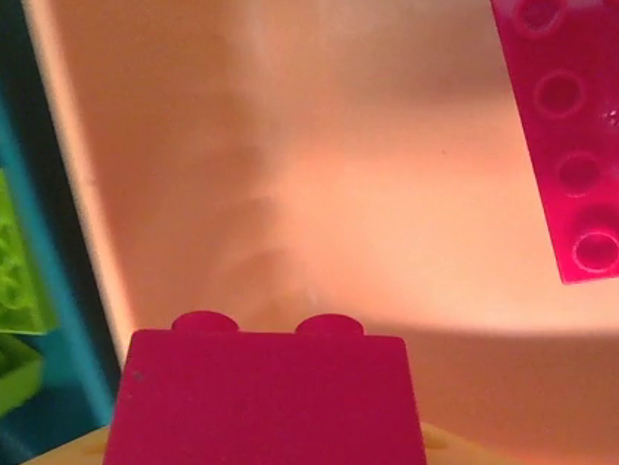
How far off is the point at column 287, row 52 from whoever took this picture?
156 millimetres

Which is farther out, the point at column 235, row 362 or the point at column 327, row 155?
The point at column 327, row 155

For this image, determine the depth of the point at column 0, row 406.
217 millimetres

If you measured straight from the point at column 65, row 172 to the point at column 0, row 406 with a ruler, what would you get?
137 millimetres

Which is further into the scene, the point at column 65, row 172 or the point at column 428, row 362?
The point at column 428, row 362

